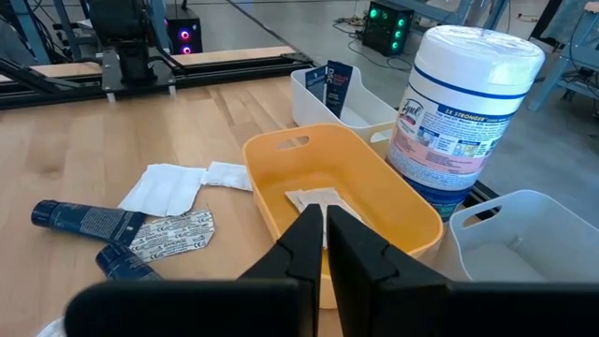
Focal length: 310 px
<question>To look directly at the dark tube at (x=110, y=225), should a person sharing the camera's viewpoint turn left or right?</question>
<answer>left</answer>
<question>Laying a cloth over one half of the frame, left or right, which half leaves the dark tube covered?</question>
<answer>left</answer>
